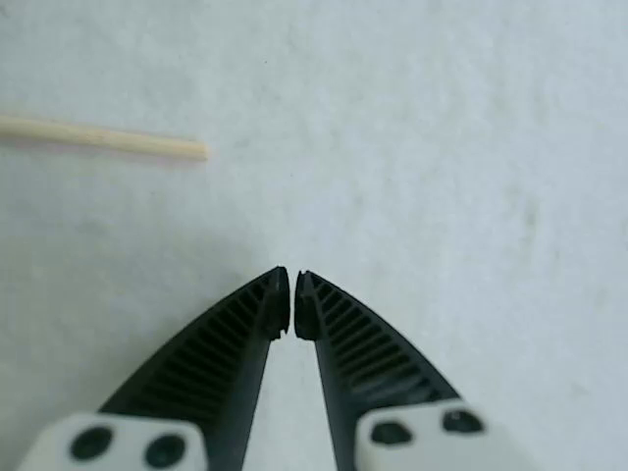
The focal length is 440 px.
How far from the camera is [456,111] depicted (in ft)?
0.698

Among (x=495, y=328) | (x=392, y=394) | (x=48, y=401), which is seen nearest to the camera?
(x=392, y=394)

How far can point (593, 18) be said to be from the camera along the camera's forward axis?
0.232 meters

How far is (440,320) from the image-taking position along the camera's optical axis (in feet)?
0.718

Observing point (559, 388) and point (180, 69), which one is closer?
point (180, 69)

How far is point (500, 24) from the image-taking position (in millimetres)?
216

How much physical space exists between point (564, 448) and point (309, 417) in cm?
16.6

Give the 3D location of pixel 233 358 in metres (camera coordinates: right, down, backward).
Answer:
(-0.016, 0.028, -0.096)

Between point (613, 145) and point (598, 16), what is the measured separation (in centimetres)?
7.0

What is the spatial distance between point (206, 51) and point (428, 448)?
0.154 m

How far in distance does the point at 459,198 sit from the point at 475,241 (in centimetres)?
2.4

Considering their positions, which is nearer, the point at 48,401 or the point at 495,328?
the point at 48,401

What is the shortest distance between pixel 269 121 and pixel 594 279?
20.7 centimetres

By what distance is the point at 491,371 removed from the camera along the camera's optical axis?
0.233 metres

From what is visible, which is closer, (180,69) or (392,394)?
(392,394)

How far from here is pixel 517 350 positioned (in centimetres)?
23.9

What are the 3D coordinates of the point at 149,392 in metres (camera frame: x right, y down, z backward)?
(-0.031, 0.032, -0.086)

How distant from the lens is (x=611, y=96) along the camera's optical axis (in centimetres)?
24.3

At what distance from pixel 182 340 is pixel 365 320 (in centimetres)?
4.3

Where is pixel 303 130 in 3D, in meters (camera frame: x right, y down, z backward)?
(-0.002, -0.041, -0.186)

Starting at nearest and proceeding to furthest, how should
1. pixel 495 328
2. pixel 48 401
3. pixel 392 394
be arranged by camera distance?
pixel 392 394, pixel 48 401, pixel 495 328

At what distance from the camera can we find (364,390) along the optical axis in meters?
0.088

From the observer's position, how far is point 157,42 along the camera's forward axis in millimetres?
163
